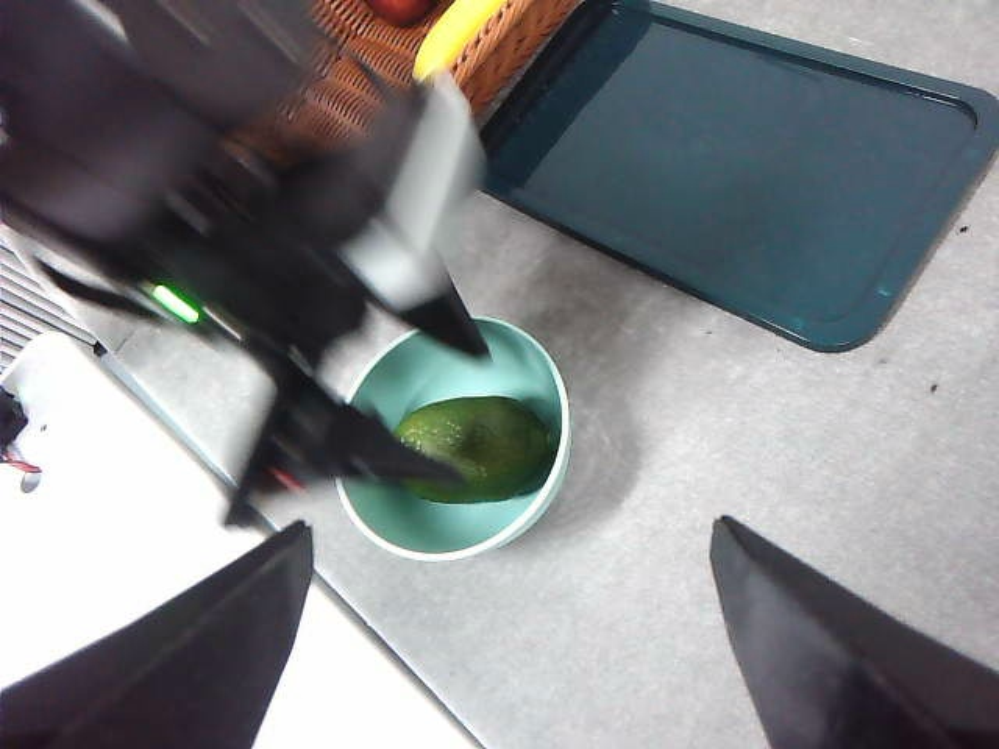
Is the dark tray near 778,175 closest to the right or left edge of the photo?
right
For the slowest grab of the dark tray near 778,175, should the gripper parked at the right or left edge of the picture be used?
left
